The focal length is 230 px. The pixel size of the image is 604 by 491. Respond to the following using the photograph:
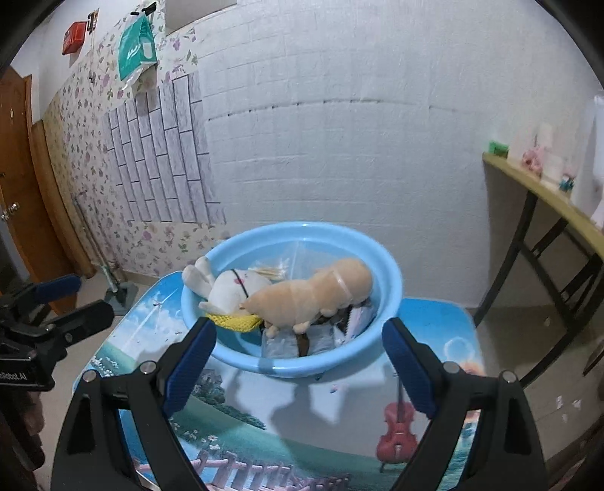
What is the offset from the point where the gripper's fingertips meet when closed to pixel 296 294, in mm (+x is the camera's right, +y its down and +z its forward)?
(-4, -3, 64)

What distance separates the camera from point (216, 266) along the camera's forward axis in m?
0.307

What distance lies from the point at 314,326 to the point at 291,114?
589 millimetres

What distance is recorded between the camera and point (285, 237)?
1.192ft

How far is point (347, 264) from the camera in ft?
0.657

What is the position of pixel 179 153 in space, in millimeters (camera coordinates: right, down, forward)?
(-444, -371, 710)

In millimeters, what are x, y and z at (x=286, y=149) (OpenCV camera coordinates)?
(-40, -314, 640)

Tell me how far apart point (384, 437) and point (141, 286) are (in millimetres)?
1542

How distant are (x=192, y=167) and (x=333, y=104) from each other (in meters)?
0.530

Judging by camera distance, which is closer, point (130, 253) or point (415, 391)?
point (415, 391)

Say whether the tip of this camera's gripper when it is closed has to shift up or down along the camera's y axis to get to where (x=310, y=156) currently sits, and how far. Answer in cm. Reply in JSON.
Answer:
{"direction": "up", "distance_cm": 32.6}

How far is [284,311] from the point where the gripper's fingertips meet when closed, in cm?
6.3

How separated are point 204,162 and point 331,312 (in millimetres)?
733

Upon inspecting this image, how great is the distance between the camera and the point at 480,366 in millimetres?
207

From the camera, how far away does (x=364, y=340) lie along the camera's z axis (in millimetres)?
173

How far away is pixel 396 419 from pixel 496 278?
0.732 metres

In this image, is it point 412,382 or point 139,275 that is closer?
point 412,382

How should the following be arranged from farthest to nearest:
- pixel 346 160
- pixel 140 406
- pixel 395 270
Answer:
pixel 346 160
pixel 395 270
pixel 140 406

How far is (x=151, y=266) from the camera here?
3.733ft

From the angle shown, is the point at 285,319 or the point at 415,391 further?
the point at 285,319

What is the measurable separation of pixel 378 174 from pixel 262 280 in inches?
20.61

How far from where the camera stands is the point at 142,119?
637 millimetres

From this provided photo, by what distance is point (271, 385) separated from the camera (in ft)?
0.772

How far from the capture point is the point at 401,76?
17.19 inches

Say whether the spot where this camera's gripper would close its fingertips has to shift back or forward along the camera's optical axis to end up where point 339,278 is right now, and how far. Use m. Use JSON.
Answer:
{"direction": "forward", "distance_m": 0.066}

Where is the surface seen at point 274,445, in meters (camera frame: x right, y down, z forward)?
(-0.025, 0.190, 0.173)

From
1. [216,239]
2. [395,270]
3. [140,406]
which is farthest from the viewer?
[216,239]
